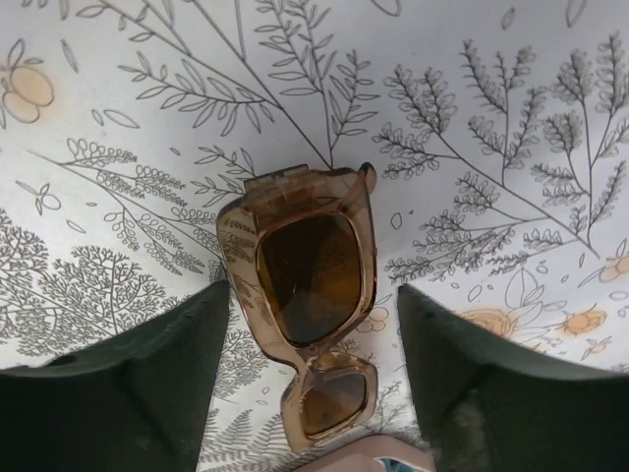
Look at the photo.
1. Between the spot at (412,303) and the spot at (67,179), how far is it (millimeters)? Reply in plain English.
Somewhere around 113 mm.
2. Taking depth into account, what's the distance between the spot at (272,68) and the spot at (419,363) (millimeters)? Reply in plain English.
roughly 93 mm
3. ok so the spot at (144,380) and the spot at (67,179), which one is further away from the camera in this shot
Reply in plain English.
Farther: the spot at (67,179)
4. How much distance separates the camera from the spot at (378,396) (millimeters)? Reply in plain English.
Looks like 212 mm.
